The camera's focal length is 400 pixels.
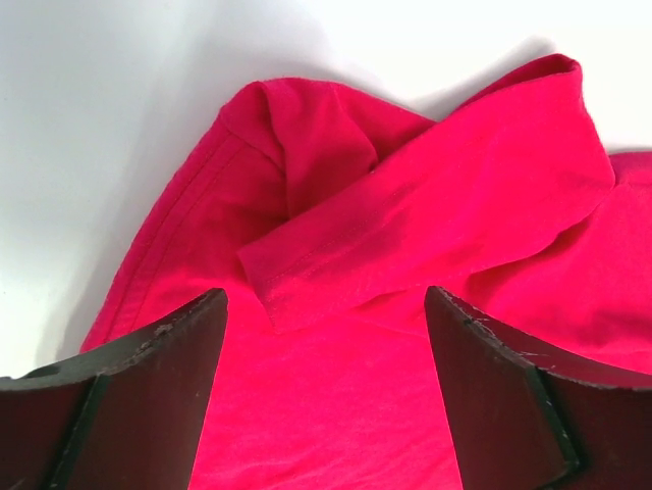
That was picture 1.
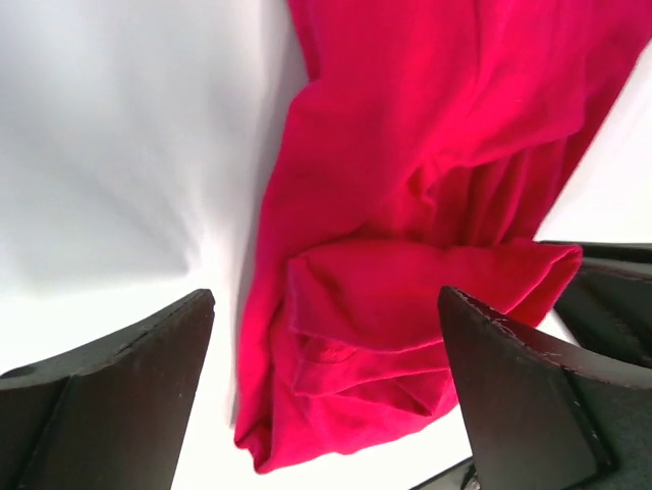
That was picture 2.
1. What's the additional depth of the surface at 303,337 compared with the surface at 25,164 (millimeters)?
approx. 49 millimetres
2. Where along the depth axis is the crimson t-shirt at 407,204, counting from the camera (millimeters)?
approx. 174 millimetres
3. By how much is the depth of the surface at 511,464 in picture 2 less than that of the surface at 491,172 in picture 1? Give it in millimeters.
88 millimetres
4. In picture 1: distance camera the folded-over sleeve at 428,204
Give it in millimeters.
approx. 174 millimetres
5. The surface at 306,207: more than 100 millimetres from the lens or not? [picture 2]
yes
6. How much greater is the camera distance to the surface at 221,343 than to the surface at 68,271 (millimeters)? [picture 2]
approx. 51 millimetres
